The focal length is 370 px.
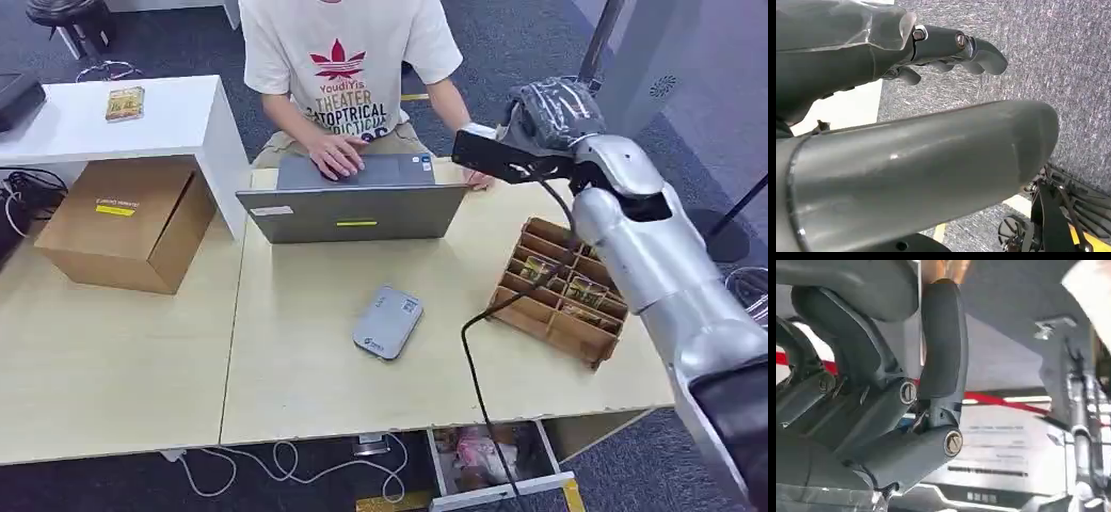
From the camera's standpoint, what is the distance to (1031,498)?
6988 mm

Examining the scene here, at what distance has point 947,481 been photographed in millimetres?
7827

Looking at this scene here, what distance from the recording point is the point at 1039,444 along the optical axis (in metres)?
6.984

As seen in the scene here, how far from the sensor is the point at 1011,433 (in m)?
7.237

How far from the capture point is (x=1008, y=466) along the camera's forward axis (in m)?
7.247

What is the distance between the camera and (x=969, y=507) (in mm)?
7524

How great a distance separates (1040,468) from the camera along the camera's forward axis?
22.860ft

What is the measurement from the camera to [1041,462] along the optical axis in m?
6.960

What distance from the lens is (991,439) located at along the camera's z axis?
7.416 meters
